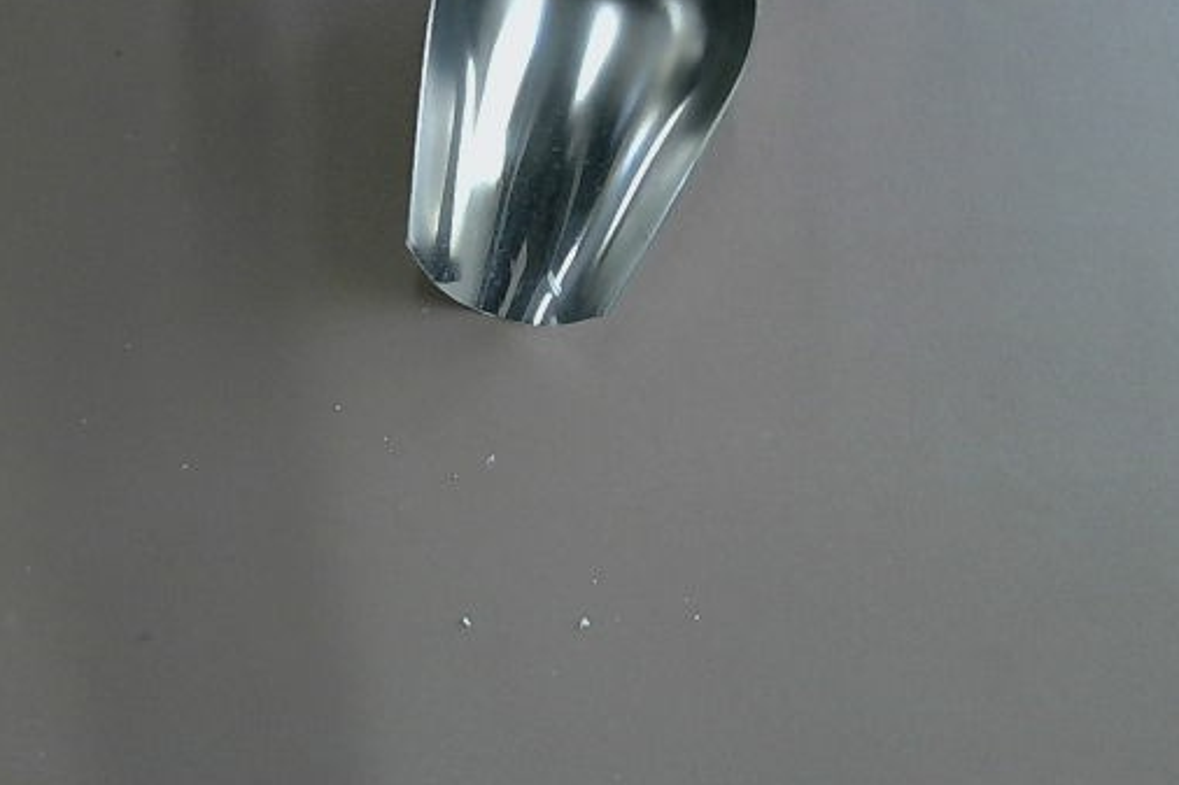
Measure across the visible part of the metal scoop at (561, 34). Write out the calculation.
Actual size: about 9.5 cm
Endpoints: (431, 9), (740, 68)
Size in pixels = sqrt((740 - 431)^2 + (68 - 9)^2) = 315 px
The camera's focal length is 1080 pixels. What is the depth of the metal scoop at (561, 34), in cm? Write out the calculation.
Depth = focal length * actual size / size in pixels = 1080 * 9.5 / 315 = 32.6 cm
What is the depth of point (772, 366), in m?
0.361
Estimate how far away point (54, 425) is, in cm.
35.4
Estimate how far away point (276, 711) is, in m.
0.357
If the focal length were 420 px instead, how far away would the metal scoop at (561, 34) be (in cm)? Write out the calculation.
Depth = focal length * actual size / size in pixels = 420 * 9.5 / 315 = 12.7 cm
